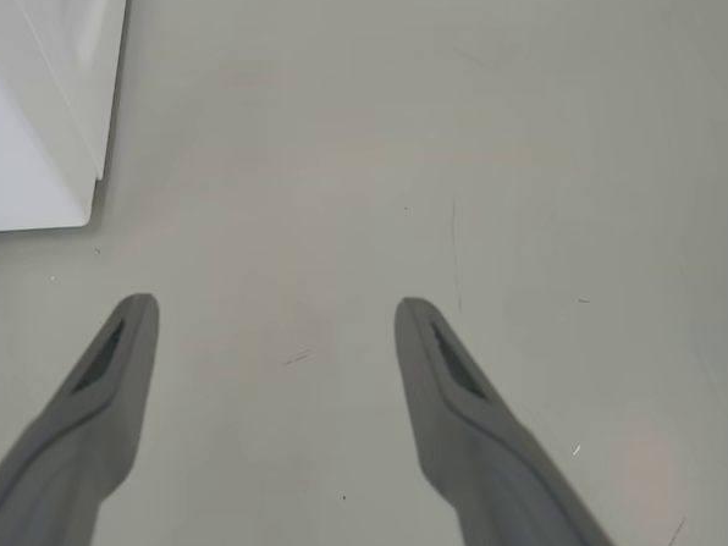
### Along the viewing direction, how far away is the floor near <577, 82>? In metres, please.
0.455 metres

### How far away does the point at <354, 293> sit from the point where this was shot? In metres, please.
0.372 metres

### Can you tell how far the point at <695, 145> is from the camera? In metres, please.
0.437 metres

### How far off is the floor near <577, 82> from the point at <83, 191>? In metres, please.
0.353 metres

